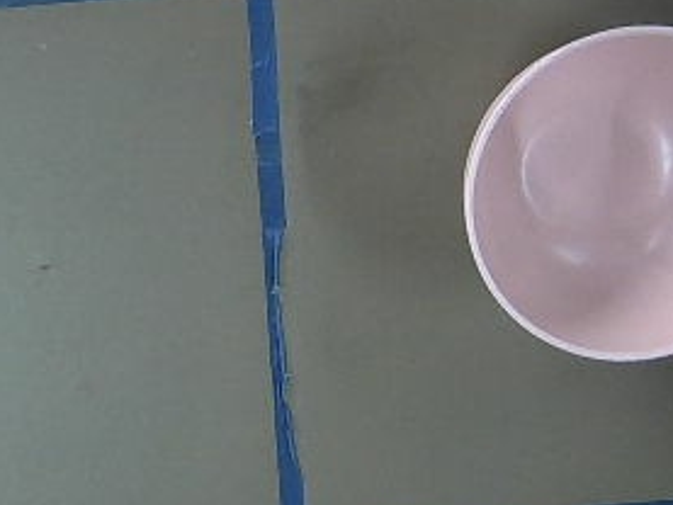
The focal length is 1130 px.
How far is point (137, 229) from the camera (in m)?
0.44
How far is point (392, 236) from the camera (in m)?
0.44
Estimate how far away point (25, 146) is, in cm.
43.4
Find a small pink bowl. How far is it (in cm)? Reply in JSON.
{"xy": [635, 176], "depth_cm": 43.4}
